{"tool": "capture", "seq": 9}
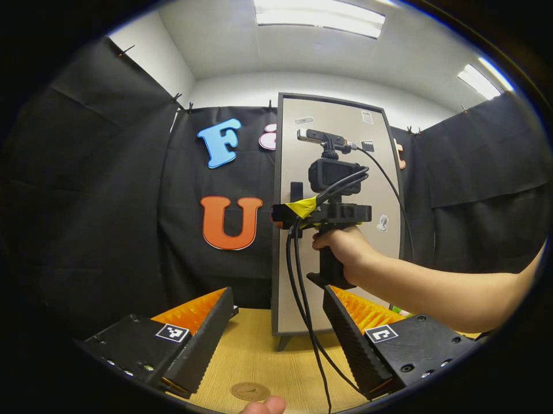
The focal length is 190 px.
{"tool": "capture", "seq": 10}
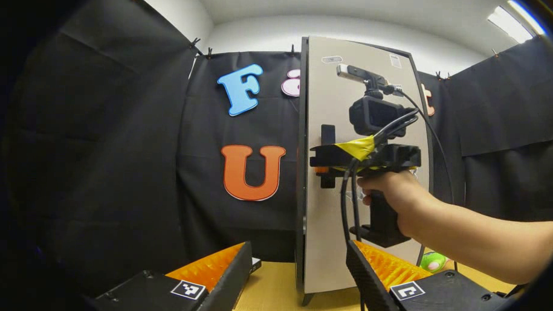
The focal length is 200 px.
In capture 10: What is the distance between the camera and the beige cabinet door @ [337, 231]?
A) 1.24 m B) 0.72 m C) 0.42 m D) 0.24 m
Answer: C
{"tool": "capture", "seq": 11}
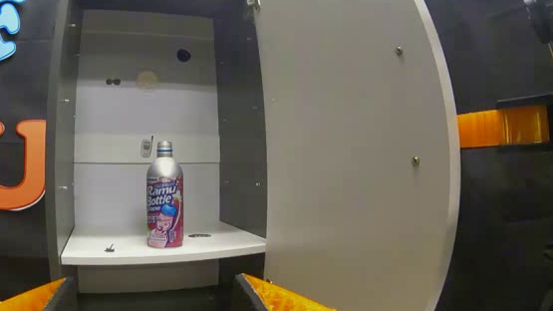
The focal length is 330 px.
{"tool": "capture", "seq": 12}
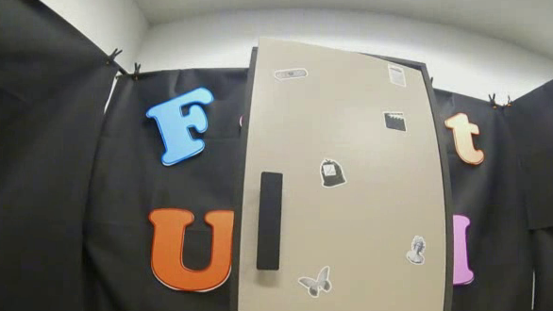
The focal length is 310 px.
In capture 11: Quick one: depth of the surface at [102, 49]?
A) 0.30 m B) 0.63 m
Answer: B
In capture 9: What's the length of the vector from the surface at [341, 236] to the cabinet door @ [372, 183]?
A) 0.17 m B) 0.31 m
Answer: B
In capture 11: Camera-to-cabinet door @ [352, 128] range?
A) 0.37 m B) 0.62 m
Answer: A
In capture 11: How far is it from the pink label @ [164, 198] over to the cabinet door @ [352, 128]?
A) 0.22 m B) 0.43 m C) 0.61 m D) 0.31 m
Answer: D
